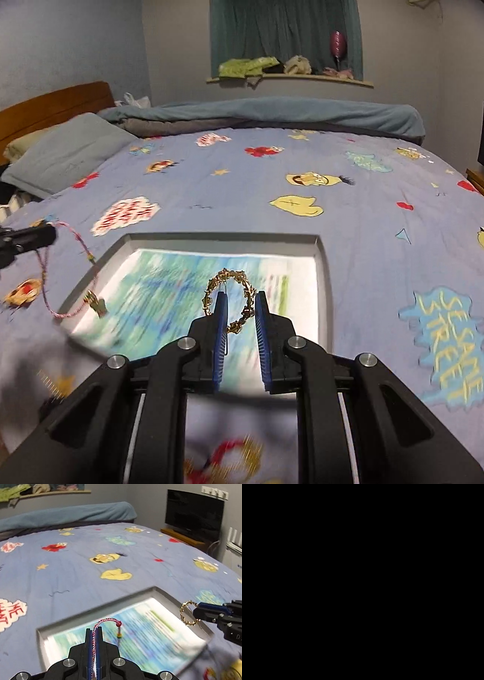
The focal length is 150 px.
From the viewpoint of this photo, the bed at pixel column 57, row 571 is 47.4 cm away.
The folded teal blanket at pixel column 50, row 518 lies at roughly 94.7 cm from the camera.
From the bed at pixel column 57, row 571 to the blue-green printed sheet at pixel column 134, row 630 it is 32.7 cm.
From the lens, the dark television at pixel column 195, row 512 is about 132.3 cm away.
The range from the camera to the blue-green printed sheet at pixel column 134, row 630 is 29.3 cm.
